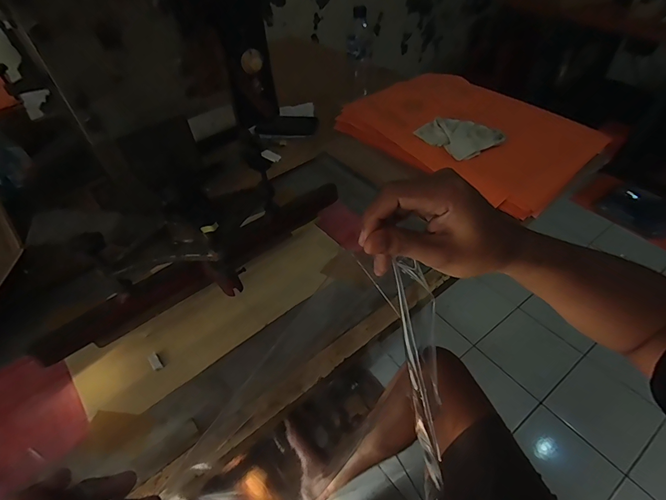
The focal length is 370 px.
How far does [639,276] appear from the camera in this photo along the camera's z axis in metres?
0.371

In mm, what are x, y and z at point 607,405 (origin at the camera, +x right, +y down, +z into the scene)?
(931, 529, 1214)

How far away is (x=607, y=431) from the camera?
122.0cm

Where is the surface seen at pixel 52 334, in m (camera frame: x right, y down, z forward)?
(-0.358, 0.109, 0.471)

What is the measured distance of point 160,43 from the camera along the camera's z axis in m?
0.346

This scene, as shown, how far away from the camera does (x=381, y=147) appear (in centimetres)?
87.0

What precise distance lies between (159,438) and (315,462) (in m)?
0.604

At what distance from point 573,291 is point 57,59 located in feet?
1.626

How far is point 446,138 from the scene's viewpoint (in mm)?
816

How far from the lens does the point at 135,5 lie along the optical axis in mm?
320

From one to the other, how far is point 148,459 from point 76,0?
0.472 m

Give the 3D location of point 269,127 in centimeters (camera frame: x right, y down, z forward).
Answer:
(-16.2, -31.0, 95.6)

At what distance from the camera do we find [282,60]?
5.013ft

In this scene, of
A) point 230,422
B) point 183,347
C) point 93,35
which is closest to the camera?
point 93,35

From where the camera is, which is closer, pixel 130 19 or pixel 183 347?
pixel 130 19

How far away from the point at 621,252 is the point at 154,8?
2438mm

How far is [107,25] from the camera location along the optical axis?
1.044 ft

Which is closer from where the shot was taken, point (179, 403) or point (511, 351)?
point (179, 403)

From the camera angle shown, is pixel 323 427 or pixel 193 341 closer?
pixel 193 341

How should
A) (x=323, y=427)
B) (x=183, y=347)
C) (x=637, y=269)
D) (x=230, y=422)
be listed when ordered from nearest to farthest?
(x=637, y=269)
(x=230, y=422)
(x=183, y=347)
(x=323, y=427)

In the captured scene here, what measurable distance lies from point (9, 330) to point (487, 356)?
4.823 feet

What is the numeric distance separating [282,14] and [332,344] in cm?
187.4

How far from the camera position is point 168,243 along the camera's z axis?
495 millimetres
